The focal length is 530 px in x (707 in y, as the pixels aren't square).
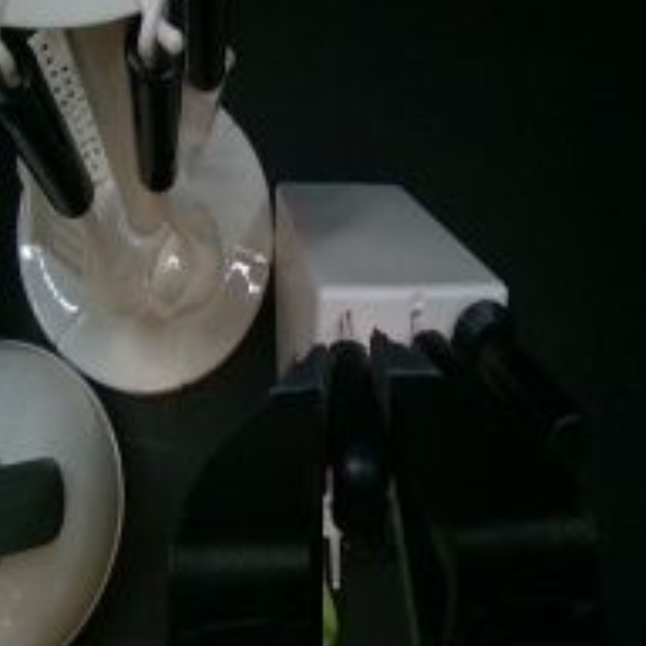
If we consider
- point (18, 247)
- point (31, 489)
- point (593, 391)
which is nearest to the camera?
point (31, 489)

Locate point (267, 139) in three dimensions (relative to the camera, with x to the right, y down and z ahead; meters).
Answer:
(-0.036, -0.089, 0.339)

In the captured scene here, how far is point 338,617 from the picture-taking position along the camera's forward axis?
0.989 feet

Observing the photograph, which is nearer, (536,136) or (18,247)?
(18,247)

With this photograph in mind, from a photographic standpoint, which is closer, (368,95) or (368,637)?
(368,637)

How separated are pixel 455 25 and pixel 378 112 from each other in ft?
0.27

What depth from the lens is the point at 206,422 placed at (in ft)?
1.00

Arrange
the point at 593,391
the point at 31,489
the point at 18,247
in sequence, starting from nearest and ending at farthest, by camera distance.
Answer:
1. the point at 31,489
2. the point at 18,247
3. the point at 593,391

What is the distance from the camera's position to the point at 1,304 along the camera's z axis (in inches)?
11.70

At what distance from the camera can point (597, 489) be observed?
340mm

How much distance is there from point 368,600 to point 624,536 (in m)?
0.17

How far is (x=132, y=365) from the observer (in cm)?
29.7

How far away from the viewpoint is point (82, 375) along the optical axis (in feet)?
0.98

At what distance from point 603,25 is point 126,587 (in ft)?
1.45

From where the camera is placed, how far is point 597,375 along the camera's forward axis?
0.35 meters

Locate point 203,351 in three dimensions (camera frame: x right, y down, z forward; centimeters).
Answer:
(-6.9, 1.2, 30.4)

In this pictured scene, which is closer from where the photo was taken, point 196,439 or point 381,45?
point 196,439

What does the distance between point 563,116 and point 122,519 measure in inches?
14.05

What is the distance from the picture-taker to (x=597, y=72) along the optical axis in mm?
392

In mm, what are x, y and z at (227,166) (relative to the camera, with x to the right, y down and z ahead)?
(-59, -72, 321)

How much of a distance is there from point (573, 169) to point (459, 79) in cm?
9.6

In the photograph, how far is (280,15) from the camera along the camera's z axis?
0.35 metres

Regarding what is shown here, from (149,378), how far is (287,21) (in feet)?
0.66
